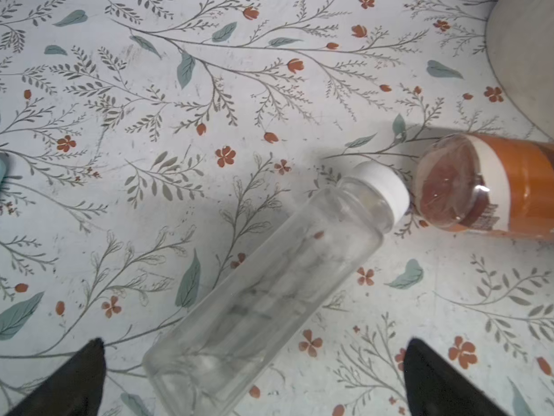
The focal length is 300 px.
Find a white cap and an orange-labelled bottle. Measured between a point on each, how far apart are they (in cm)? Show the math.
White cap: pixel (382, 179), depth: about 17.0 cm
Orange-labelled bottle: pixel (518, 188), depth: about 16.1 cm
Difference in the image plane: about 7.0 cm
Depth difference = 17.0 - 16.1 = 0.9 cm
Straight-line distance = sqrt(difference in the image plane^2 + depth difference^2) = sqrt(7.0^2 + 0.9^2) = 7.1 cm
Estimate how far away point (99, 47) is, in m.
0.278
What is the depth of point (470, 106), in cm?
25.3
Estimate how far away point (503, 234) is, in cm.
17.8
